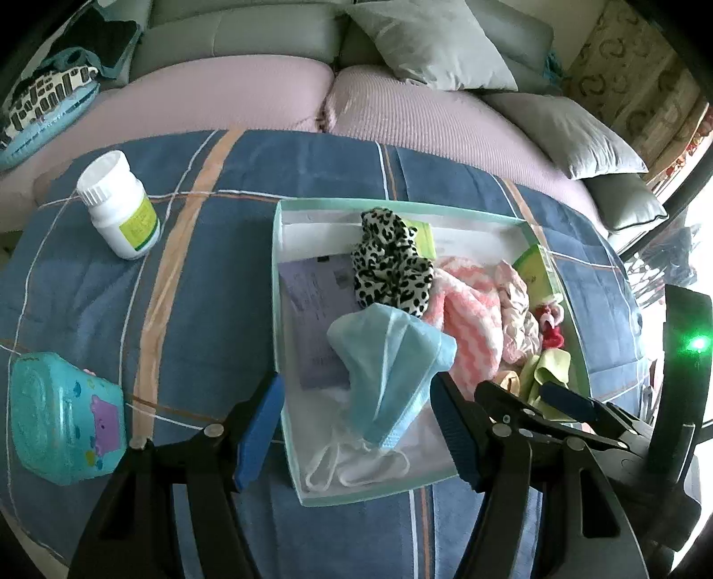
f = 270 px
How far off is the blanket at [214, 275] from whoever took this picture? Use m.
Its depth is about 0.204 metres.
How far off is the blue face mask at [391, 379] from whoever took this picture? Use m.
Its depth is about 0.144 metres.
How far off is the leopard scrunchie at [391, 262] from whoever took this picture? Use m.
Its depth is about 0.192 metres.
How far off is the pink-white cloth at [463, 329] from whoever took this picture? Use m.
Its depth is about 0.190 metres.
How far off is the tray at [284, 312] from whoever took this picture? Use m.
Its depth is about 0.195 metres.
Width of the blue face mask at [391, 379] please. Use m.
Maybe 0.070 metres.
